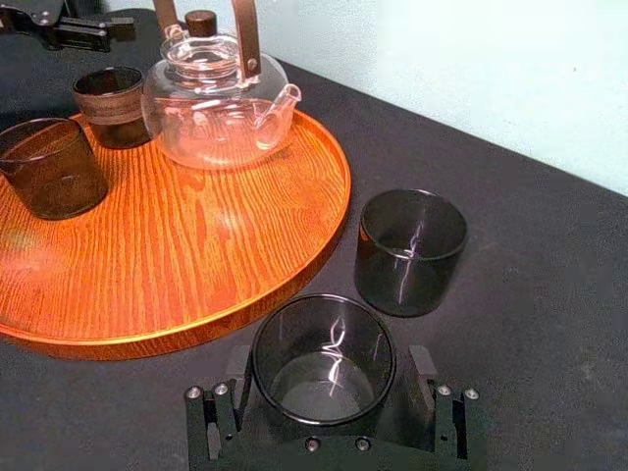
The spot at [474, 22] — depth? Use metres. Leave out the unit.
0.365
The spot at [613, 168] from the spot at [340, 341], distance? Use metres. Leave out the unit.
0.314
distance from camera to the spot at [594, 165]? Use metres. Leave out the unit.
0.355
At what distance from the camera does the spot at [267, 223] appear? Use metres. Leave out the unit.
0.320
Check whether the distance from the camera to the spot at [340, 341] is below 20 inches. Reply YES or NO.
YES
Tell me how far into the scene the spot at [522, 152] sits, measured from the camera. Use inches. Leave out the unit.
15.7
